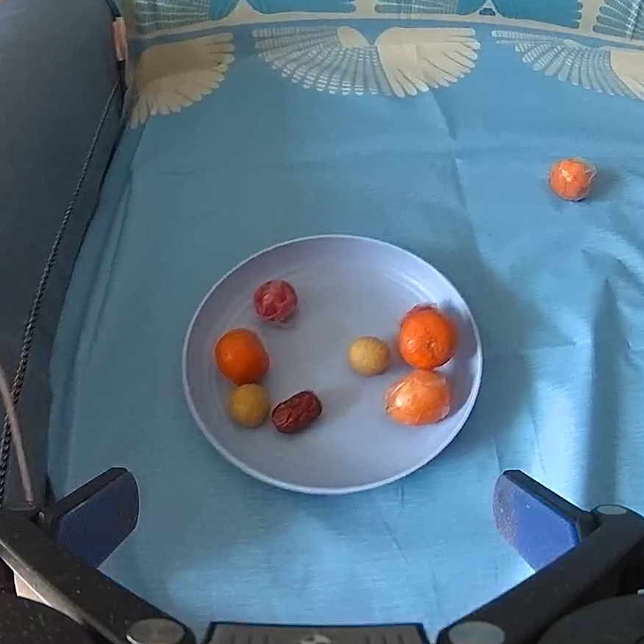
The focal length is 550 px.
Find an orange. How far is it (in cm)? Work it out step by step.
Location: (239, 353)
Endpoints: (228, 331), (253, 382)
Apparent size = √((253 - 228)² + (382 - 331)²) = 57 px
True size ≈ 3.6 cm
Depth = focal length × true size / apparent size = 550 × 3.6 / 57 = 34.7 cm
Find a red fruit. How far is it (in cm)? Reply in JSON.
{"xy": [276, 300], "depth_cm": 37.2}
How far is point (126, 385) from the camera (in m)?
0.355
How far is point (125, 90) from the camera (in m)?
0.554
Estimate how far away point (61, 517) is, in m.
0.096
